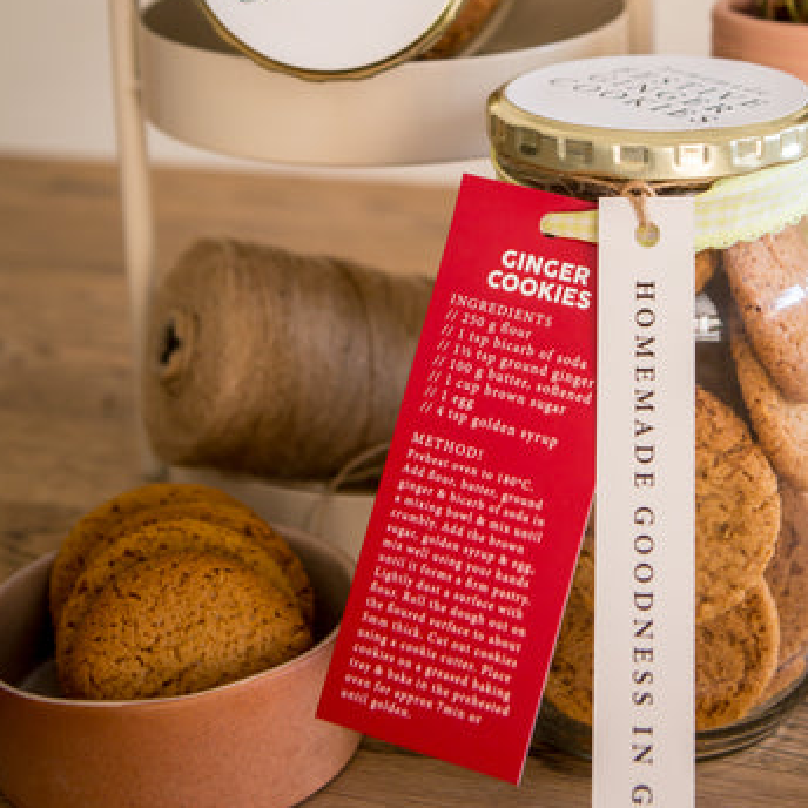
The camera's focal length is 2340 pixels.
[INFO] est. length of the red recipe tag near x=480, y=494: 0.14 meters
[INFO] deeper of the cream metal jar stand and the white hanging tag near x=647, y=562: the cream metal jar stand
